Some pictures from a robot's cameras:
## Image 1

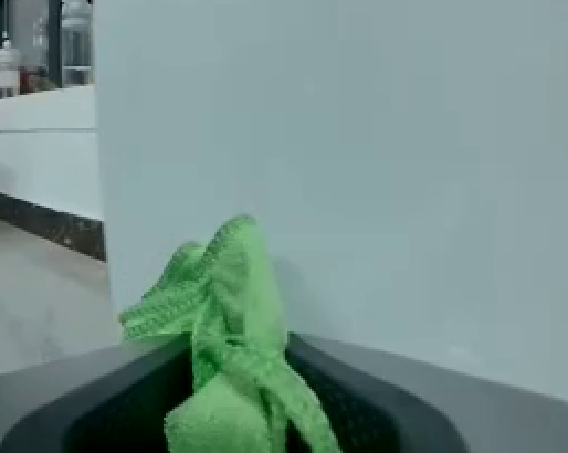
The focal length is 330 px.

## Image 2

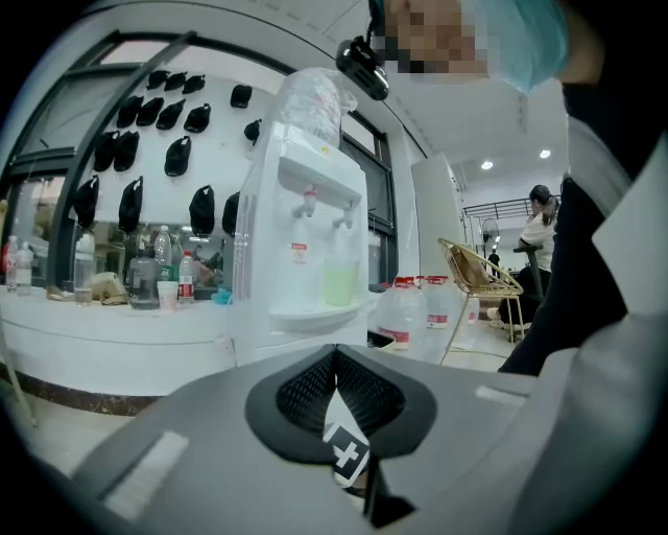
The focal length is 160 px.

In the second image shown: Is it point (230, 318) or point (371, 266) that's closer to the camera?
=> point (230, 318)
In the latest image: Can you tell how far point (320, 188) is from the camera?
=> ~33.6 centimeters
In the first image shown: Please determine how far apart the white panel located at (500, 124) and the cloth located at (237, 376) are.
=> ~9.6 centimeters
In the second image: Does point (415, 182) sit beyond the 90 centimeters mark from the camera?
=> yep
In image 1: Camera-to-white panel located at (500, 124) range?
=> ~7.8 centimeters
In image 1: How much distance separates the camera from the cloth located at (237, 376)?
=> ~8.9 centimeters
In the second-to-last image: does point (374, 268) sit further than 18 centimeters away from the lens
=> nope
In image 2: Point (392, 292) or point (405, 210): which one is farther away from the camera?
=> point (405, 210)
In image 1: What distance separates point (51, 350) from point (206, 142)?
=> ~47.2 centimeters
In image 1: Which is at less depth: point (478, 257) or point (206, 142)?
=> point (478, 257)
